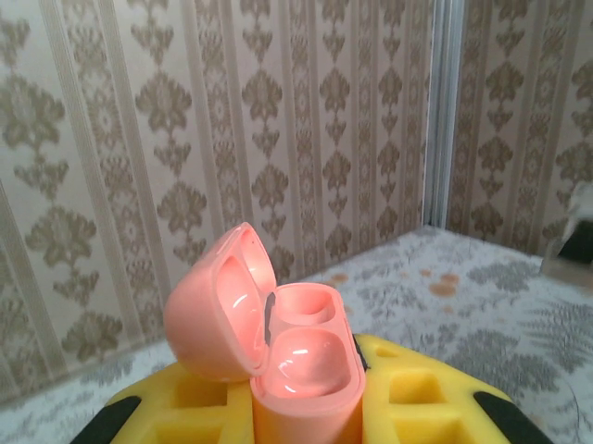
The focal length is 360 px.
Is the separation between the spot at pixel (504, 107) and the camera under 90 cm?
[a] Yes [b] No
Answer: a
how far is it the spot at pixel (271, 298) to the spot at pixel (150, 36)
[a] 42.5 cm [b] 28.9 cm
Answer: a
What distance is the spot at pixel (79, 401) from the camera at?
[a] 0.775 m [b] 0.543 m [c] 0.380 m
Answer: c
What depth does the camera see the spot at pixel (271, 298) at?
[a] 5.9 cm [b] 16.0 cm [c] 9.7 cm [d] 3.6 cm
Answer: c
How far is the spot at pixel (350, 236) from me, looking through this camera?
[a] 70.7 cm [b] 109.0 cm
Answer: a
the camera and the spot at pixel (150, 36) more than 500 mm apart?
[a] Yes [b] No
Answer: b
